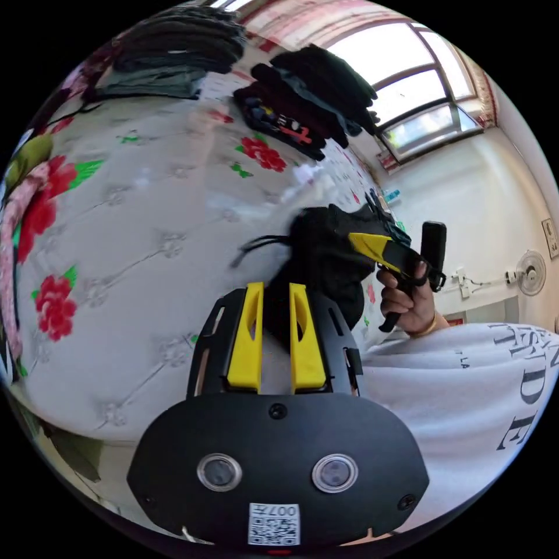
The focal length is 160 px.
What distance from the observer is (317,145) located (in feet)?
1.932

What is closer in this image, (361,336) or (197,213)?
(197,213)

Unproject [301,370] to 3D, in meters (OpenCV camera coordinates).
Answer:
(0.009, 0.038, 0.066)

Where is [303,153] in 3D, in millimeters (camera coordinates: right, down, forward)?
(103, -625, 631)

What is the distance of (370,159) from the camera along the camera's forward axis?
1976mm

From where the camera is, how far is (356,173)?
49.97 inches

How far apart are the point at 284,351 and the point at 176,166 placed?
439mm

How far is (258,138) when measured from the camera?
0.447 meters

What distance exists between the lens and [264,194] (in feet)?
1.277

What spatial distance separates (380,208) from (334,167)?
2.704 ft

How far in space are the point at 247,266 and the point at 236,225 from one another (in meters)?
0.090

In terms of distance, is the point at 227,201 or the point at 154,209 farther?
the point at 227,201

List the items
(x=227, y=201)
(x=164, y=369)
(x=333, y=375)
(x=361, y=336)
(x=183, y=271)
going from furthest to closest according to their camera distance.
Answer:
(x=361, y=336) → (x=227, y=201) → (x=183, y=271) → (x=164, y=369) → (x=333, y=375)

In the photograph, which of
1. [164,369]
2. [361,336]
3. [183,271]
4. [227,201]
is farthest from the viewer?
[361,336]

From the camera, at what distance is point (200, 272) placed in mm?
250

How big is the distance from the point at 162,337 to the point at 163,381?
65 millimetres

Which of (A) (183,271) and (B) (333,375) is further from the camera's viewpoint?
(A) (183,271)

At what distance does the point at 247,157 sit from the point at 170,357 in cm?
51.5

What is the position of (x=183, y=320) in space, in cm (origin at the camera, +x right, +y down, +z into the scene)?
(-14.7, 5.3, 21.7)

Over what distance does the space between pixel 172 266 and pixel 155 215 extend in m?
0.098

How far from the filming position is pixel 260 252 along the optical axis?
338 mm

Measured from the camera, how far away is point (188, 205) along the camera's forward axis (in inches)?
10.04

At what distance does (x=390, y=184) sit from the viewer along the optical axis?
2.045m
